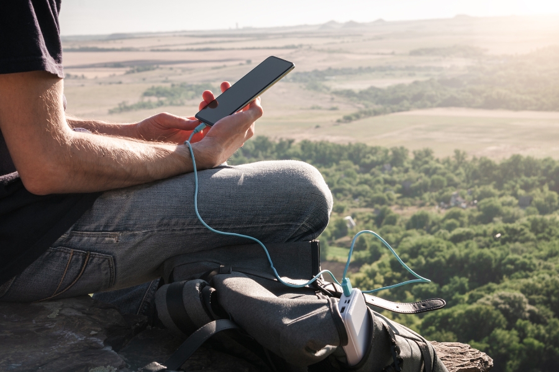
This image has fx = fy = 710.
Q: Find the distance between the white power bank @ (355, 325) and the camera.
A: 0.877 m
